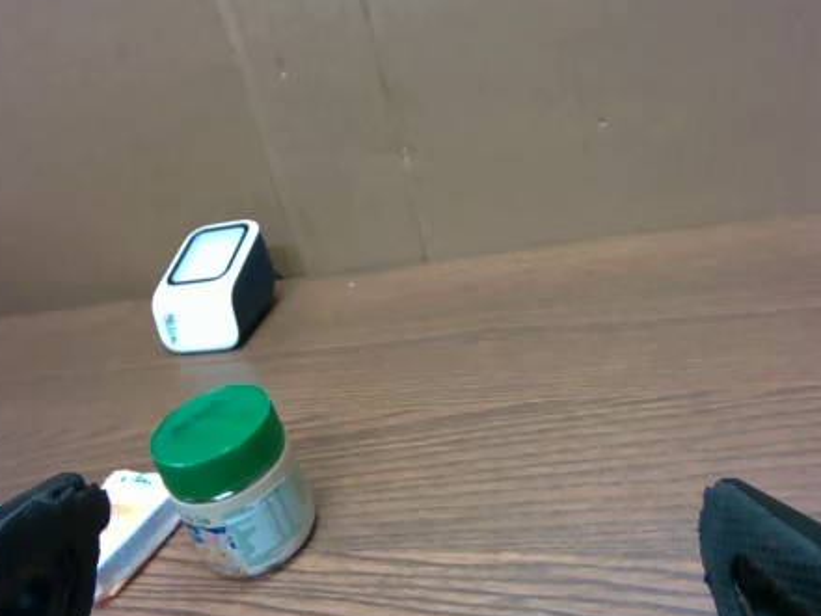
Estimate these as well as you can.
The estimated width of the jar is 61 millimeters.
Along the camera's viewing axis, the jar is 292 millimeters out.
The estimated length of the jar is 100 millimeters.
